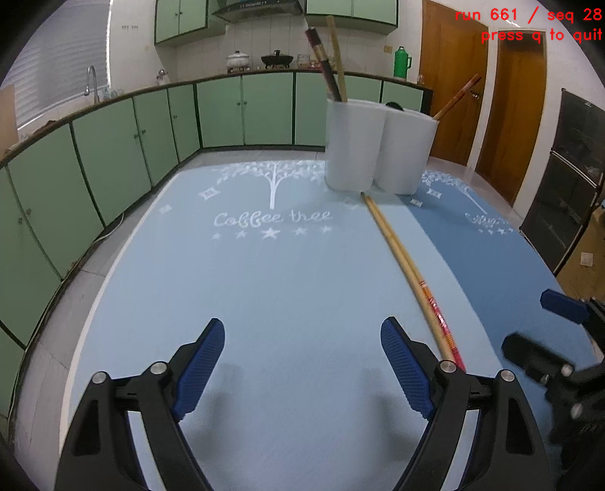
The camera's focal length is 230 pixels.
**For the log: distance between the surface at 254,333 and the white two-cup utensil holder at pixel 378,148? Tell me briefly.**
approx 26.3 cm

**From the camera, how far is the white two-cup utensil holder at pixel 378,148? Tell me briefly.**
26.8 cm.

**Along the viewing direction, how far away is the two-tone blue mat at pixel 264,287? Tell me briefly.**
Roughly 18.4 cm.

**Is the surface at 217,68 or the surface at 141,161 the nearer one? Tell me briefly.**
That would be the surface at 141,161.

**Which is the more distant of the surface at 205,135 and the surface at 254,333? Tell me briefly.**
That's the surface at 205,135.

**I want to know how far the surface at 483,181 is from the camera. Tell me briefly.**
Approximately 193.8 cm.

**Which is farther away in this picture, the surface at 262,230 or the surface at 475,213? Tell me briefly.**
The surface at 475,213 is the more distant one.

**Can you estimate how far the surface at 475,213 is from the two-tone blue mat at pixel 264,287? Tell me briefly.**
approx 34.1 cm

